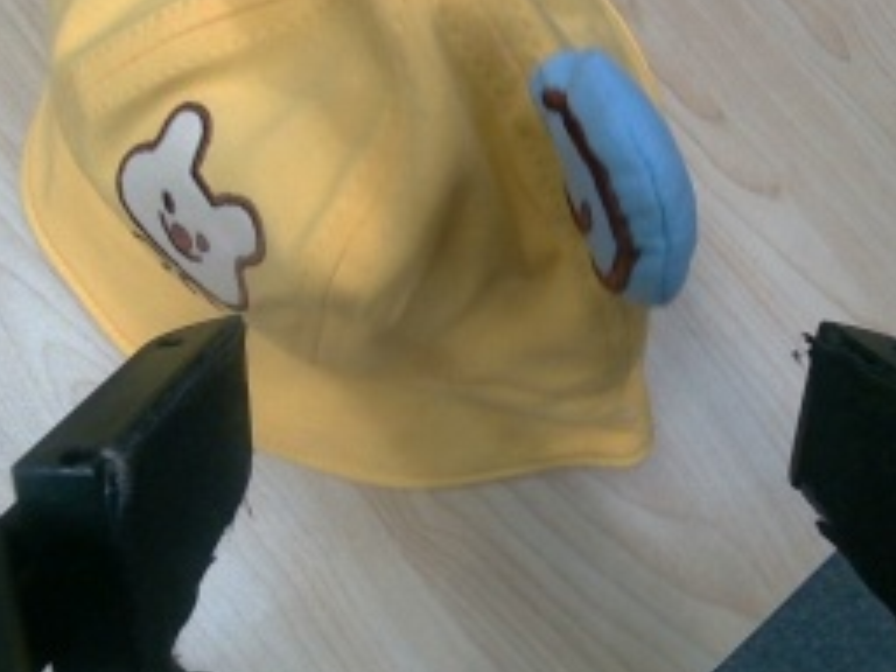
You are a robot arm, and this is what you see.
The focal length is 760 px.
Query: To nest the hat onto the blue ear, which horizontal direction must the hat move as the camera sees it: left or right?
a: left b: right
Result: b
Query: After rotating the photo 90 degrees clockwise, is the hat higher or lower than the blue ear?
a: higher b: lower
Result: a
